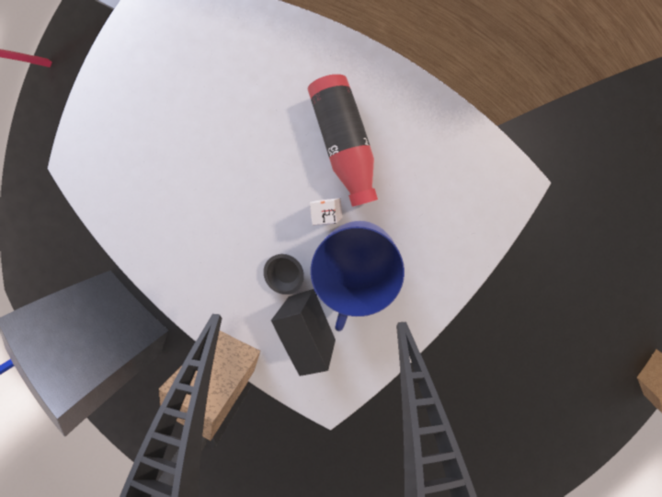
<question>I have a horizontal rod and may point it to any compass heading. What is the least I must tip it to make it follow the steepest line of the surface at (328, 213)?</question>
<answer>0 degrees</answer>
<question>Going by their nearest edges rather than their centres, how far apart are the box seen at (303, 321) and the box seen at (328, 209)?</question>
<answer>0.091 meters</answer>
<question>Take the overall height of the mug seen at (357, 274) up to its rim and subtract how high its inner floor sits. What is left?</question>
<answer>0.069 meters</answer>
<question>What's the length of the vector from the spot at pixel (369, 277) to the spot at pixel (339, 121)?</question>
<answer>0.183 meters</answer>
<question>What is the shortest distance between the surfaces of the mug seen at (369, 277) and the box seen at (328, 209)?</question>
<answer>0.006 meters</answer>
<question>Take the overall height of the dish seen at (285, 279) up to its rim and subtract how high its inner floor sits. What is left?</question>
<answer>0.014 meters</answer>
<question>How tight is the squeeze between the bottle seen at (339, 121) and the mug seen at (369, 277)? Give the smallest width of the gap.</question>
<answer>0.017 meters</answer>
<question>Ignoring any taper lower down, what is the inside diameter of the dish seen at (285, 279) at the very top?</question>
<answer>0.044 meters</answer>
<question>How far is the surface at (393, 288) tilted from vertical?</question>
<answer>1 degree</answer>
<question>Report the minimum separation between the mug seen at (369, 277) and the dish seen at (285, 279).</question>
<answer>0.026 meters</answer>
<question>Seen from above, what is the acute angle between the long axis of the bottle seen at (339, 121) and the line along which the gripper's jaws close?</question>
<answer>71 degrees</answer>
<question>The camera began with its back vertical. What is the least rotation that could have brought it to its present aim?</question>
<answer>75 degrees</answer>
